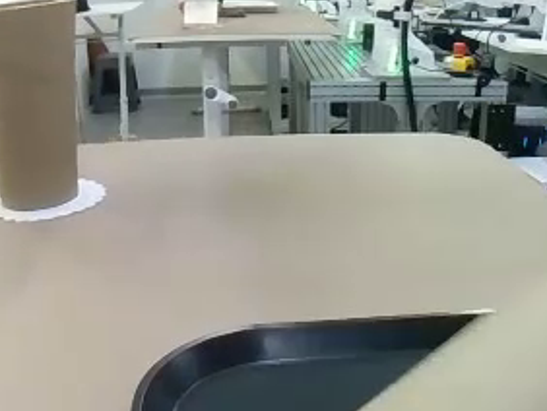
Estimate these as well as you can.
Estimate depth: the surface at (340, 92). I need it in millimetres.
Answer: 2039 millimetres.
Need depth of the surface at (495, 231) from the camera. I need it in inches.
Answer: 18.8 inches.
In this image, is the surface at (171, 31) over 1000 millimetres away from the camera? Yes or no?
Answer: Yes.
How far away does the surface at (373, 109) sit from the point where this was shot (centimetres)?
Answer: 223.9 centimetres.
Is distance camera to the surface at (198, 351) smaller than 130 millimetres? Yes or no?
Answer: No.
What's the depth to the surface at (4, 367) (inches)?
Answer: 12.9 inches.
